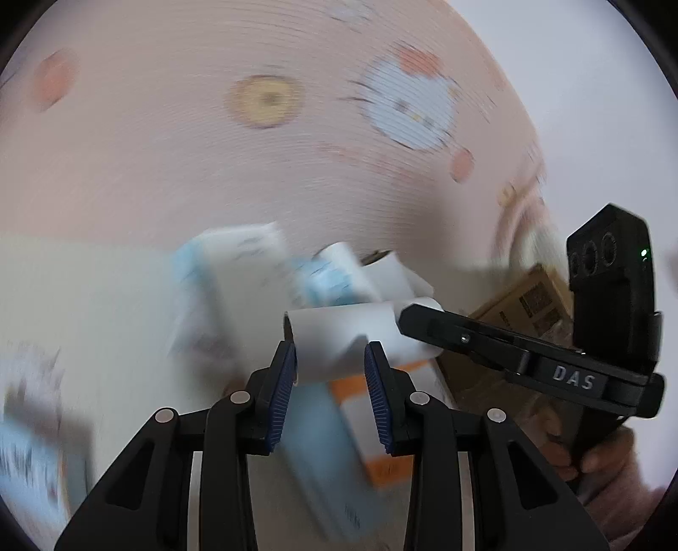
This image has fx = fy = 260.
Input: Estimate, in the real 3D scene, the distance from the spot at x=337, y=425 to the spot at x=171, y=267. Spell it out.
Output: twenty-one centimetres
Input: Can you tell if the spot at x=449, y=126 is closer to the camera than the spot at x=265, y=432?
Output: nope
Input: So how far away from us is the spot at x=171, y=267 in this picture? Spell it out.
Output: twenty-two centimetres
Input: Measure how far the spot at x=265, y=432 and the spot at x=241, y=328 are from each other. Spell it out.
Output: thirteen centimetres
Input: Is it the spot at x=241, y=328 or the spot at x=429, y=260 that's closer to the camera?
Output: the spot at x=241, y=328
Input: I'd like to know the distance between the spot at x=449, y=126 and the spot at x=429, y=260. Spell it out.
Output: twenty-five centimetres
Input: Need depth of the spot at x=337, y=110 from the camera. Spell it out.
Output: twenty-five centimetres
